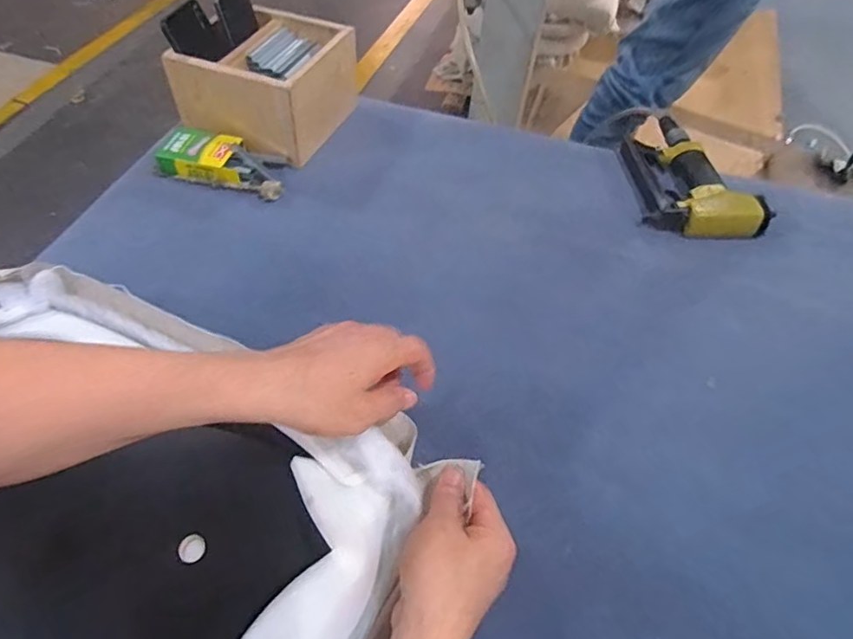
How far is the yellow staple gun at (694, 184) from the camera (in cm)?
75.5
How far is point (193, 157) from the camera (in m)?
0.801
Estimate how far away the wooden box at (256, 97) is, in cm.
85.0
